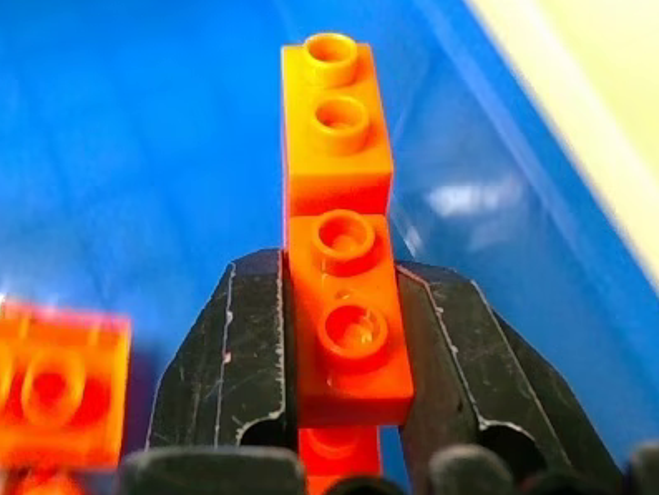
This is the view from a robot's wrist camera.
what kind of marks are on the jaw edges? Light scratches and worn edges
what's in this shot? Orange toy bricks with round studs are joined in a stepped stack between two black gripper jaws, with another orange piece at the left and a blue surface behind.
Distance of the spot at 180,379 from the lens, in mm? ~69 mm
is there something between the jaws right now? Yes, there's an orange brick between them.
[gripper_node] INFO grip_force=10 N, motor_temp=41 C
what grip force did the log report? 10 N
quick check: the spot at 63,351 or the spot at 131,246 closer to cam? the spot at 63,351
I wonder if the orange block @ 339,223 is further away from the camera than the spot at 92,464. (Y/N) N
